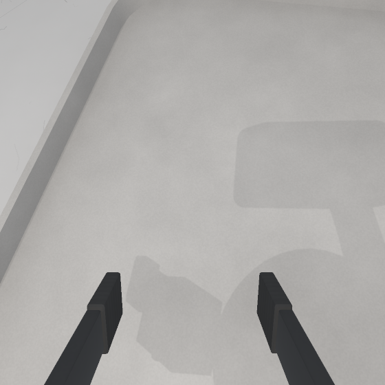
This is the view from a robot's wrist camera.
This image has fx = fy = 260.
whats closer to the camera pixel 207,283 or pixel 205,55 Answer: pixel 207,283
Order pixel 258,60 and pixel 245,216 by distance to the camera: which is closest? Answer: pixel 245,216
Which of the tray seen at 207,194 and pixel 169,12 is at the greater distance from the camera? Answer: pixel 169,12
